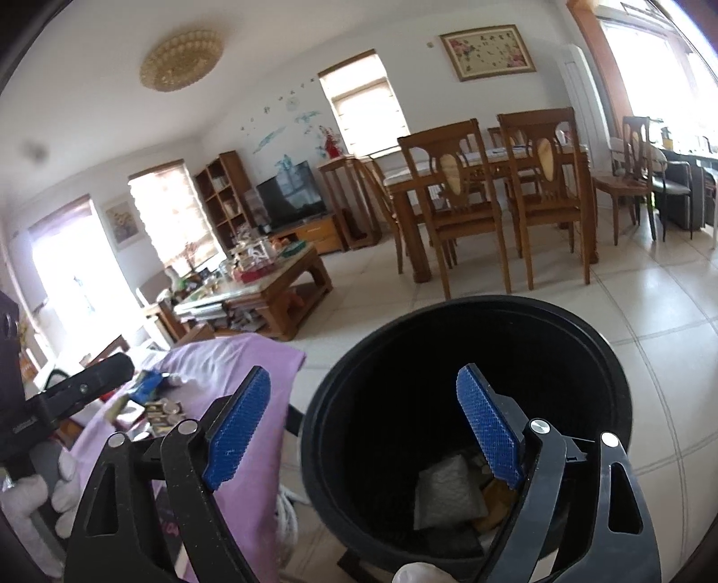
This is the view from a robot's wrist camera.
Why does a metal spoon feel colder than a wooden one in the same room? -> Metal conducts heat away from your hand faster than wood does.
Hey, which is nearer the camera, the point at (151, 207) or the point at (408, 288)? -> The point at (408, 288).
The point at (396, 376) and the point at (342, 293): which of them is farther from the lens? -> The point at (342, 293).
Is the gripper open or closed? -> The gripper is open.
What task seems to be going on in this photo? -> Putting items into a bin
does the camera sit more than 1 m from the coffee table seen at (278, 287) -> Yes.
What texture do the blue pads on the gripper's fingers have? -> They have a fine, bumpy, grid-like texture.
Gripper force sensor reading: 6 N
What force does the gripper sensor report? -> 6 N
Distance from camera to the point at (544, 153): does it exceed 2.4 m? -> No.
